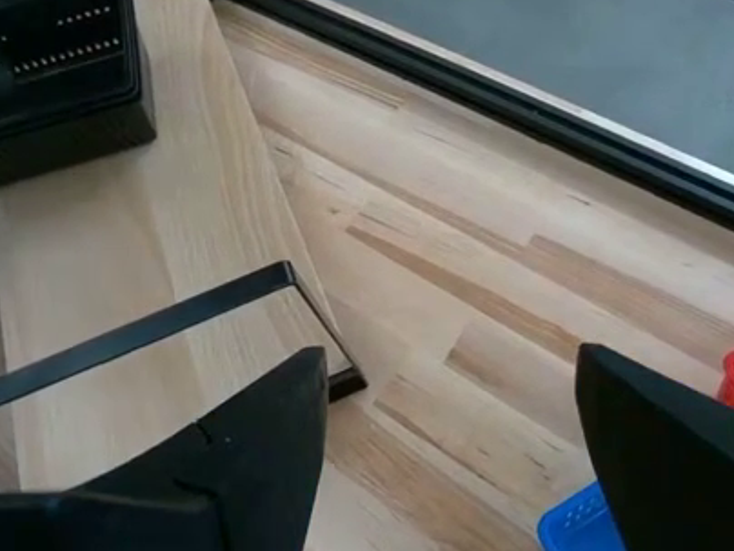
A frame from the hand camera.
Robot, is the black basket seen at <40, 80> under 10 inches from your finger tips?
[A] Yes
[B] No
B
